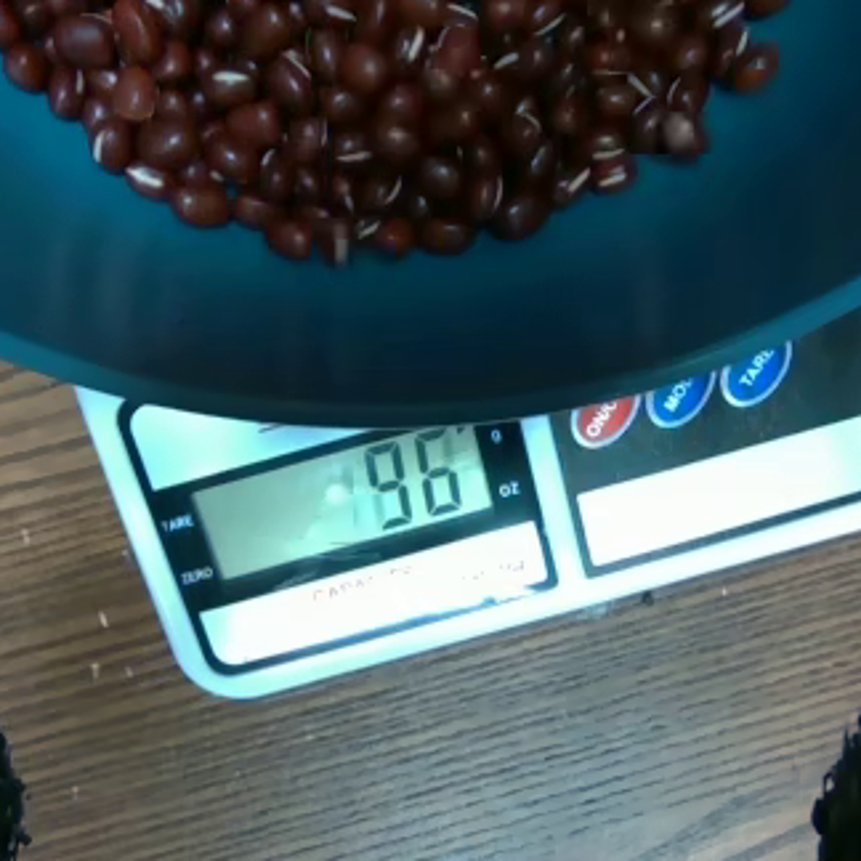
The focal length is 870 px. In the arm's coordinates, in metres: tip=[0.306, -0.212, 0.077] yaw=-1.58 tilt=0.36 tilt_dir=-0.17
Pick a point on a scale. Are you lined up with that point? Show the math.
Scale: pixel (346, 546)
Where the gripper would land: (415, 606)
Gap right in the image ~ -0.013 m
Gap up in the image ~ 0.012 m
Image right, in the arm's axes = (cos(yaw), sin(yaw)) = (cos(-1.58), sin(-1.58)) = (-0.009, -1.000)
Image up, in the arm's axes = (-sin(yaw), cos(yaw)) = (1.000, -0.009)
Move = gap right * image right + gap up * image up = -0.013 * (-0.009, -1.000) + 0.012 * (1.000, -0.009) = (0.012, 0.013) m
New position = tip + move = (0.306, -0.212) + (0.012, 0.013) = (0.318, -0.199) m
Length of the move = sqrt(0.012**2 + 0.013**2) = 0.018 m
Lined up (within 0.02 m)? 0.018 < 0.02, so yes
